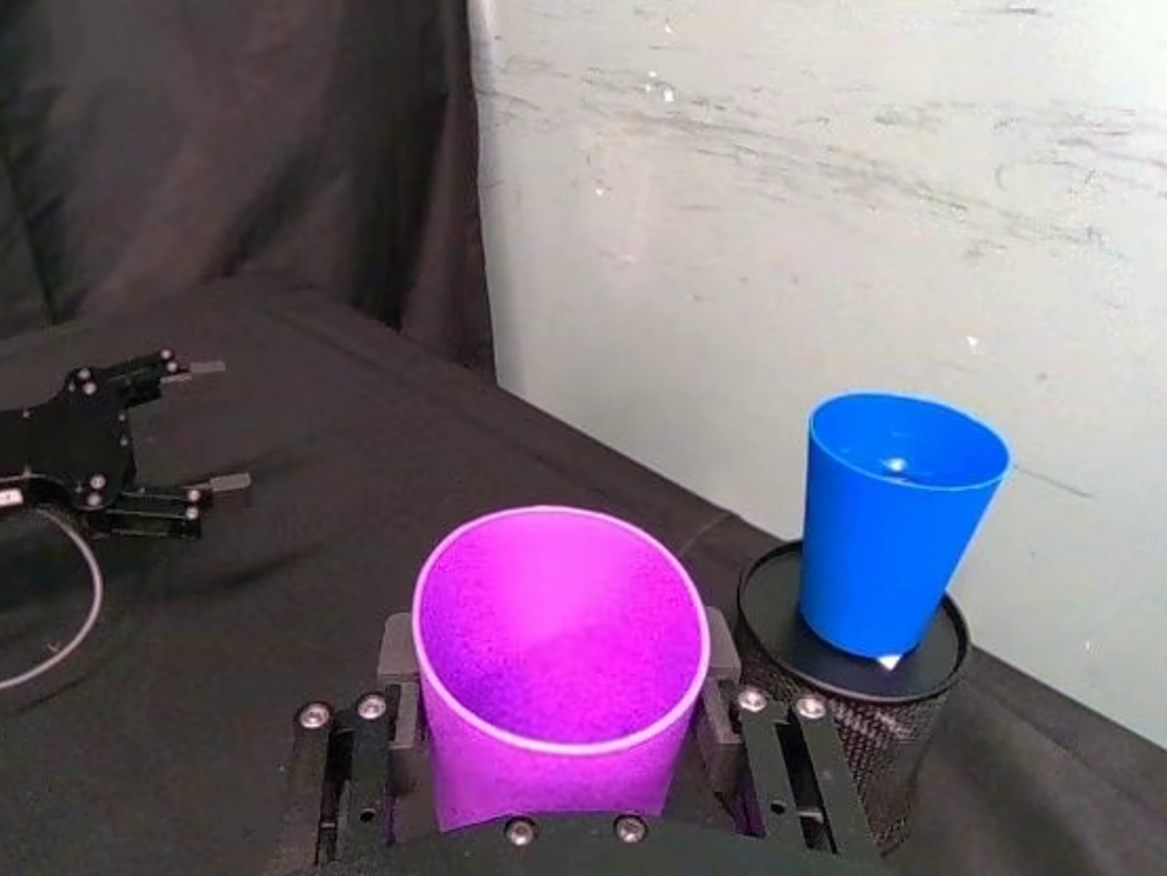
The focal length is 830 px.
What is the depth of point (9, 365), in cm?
71.9
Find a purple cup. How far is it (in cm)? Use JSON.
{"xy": [559, 622], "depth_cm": 17.0}
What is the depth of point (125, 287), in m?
0.835
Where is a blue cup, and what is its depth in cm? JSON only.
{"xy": [871, 544], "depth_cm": 27.3}
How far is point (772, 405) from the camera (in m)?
0.807
